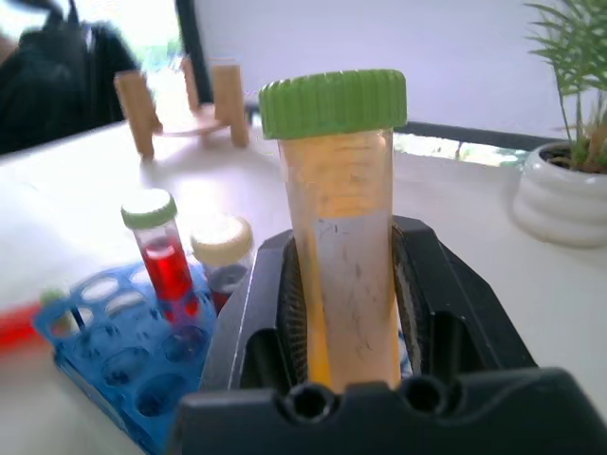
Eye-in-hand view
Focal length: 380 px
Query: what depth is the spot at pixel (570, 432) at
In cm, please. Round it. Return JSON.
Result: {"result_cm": 5}
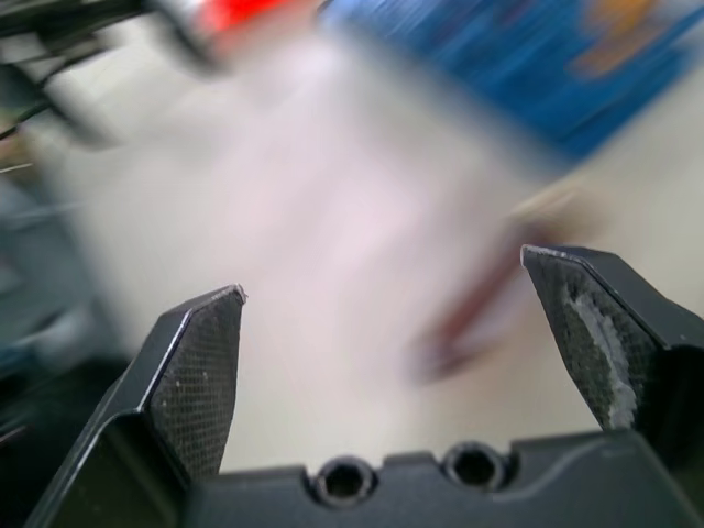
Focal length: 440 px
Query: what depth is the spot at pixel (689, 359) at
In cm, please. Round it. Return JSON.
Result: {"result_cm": 6}
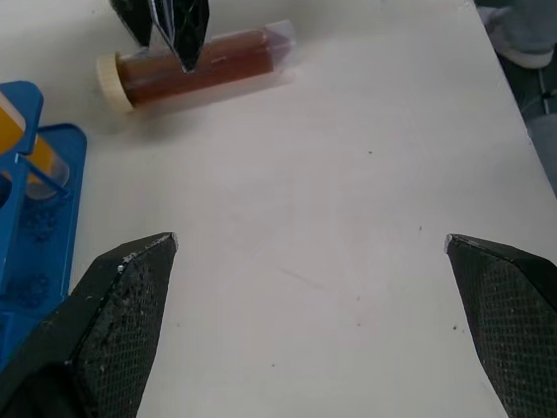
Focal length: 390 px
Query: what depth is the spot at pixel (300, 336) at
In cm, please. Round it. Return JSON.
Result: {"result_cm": 18}
